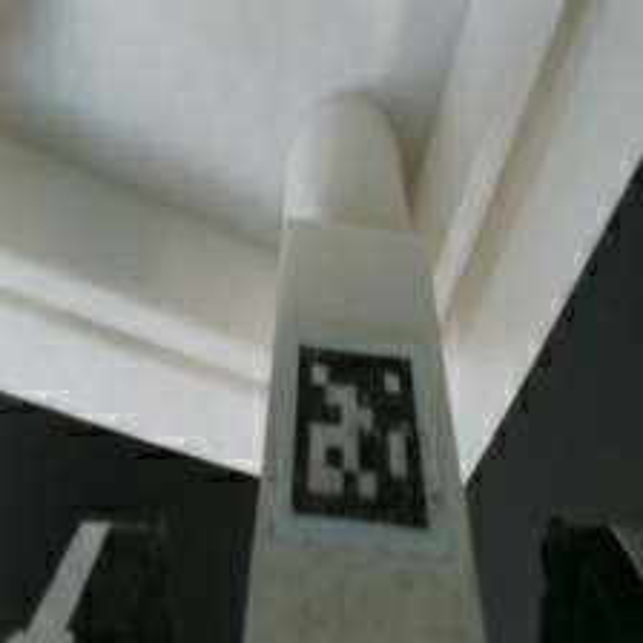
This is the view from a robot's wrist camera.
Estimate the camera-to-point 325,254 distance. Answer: about 3.6 in
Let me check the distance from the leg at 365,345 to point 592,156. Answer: about 2.2 in
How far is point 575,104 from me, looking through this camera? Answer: about 3.6 in
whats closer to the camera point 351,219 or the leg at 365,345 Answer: the leg at 365,345
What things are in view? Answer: A white furniture leg with a black-and-white square marker, the white panel it joins, and dark gripper fingers at the bottom edges.
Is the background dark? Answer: Yes, it's dark grey.
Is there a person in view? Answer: No, nobody is visible.
